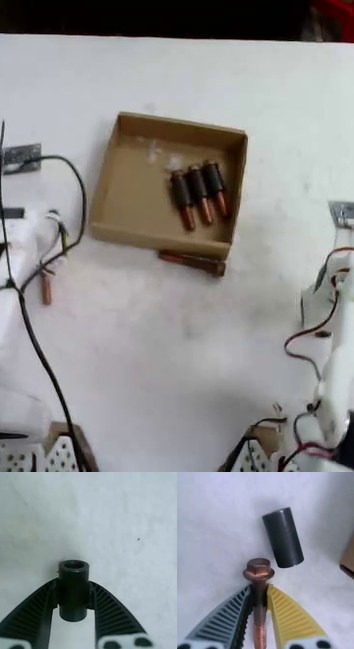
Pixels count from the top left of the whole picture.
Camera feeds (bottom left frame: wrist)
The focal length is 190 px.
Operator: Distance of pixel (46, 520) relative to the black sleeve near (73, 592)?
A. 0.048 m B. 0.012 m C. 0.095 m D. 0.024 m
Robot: A. 0.048 m
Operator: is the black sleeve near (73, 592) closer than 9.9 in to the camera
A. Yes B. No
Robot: A. Yes
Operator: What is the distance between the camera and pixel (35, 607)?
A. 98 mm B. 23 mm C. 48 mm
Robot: A. 98 mm
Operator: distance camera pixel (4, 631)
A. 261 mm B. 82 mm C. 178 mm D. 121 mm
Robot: B. 82 mm
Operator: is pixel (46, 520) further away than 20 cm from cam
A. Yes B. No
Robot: B. No
